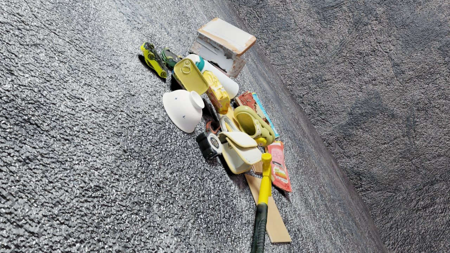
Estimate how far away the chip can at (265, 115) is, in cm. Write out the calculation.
Opposite edges: (253, 92), (278, 137)
Actual size across the line of sight ≈ 21.3 cm
Size in the image = √((278 - 253)² + (137 - 92)²) = 51 px
Focal length ≈ 320 px
Distance = focal length · actual size / size in the image = 320 · 21.3 / 51 = 133.6 cm
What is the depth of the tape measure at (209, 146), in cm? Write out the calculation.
Opposite edges: (204, 132), (215, 156)
Actual size across the line of sight ≈ 7.0 cm
Size in the image = √((215 - 204)² + (156 - 132)²) = 26 px
Distance = focal length · actual size / size in the image = 320 · 7.0 / 26 = 86.2 cm
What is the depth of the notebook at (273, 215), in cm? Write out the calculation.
Opposite edges: (252, 176), (281, 242)
Actual size across the line of sight ≈ 21.8 cm
Size in the image = √((281 - 252)² + (242 - 176)²) = 72 px
Distance = focal length · actual size / size in the image = 320 · 21.8 / 72 = 96.9 cm
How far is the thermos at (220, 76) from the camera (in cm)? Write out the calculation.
Opposite edges: (190, 54), (237, 94)
Actual size across the line of sight ≈ 20.6 cm
Size in the image = √((237 - 190)² + (94 - 54)²) = 62 px
Distance = focal length · actual size / size in the image = 320 · 20.6 / 62 = 106.3 cm
